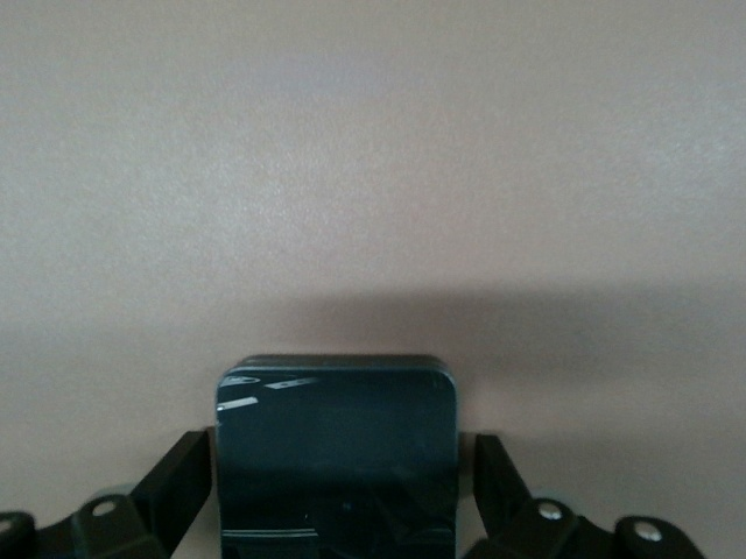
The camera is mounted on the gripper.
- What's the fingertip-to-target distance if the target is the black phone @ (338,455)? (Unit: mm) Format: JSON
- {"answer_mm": 31}
